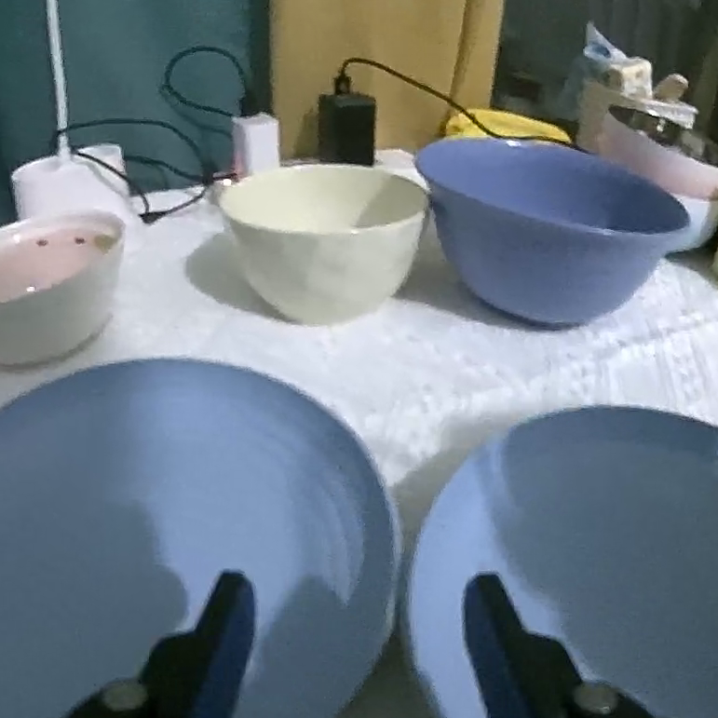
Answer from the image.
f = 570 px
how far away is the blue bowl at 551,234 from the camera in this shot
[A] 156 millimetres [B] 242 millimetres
B
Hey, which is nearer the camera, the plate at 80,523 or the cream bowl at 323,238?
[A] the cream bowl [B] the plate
B
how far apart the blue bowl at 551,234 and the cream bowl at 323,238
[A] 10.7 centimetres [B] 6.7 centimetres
A
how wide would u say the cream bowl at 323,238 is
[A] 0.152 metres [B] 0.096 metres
B
